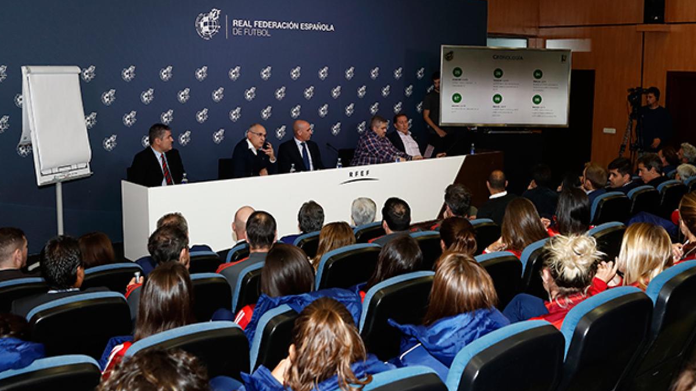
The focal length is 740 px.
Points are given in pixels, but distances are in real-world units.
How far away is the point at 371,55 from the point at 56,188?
4624mm

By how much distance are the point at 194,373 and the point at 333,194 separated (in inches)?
237

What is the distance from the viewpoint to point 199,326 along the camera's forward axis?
96.5 inches

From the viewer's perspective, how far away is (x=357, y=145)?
9.42 m

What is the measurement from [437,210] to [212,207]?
2983 millimetres

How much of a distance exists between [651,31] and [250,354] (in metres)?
10.4

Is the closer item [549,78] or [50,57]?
[50,57]

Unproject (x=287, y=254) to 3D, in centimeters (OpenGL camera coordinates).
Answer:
(-25, -25, -319)

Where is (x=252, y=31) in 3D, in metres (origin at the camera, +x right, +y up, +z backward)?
(-1.11, 1.93, -8.76)

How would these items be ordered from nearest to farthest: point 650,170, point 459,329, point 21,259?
1. point 459,329
2. point 21,259
3. point 650,170

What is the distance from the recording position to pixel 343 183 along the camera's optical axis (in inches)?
306

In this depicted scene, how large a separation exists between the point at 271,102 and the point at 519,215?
5.34 metres

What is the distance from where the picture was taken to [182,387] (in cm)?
166

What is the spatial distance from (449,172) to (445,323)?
631 centimetres

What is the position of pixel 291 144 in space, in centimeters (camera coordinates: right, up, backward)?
(-64, 58, -846)

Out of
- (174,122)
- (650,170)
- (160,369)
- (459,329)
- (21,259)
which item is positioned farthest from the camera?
(174,122)

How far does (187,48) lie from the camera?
8257 millimetres

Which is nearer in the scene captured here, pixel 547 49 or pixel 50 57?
pixel 50 57

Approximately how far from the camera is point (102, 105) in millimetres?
7649

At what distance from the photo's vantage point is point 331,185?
25.2 ft

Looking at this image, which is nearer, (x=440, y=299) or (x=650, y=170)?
(x=440, y=299)

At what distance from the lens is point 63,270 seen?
360 cm

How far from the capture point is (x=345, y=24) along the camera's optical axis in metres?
9.65
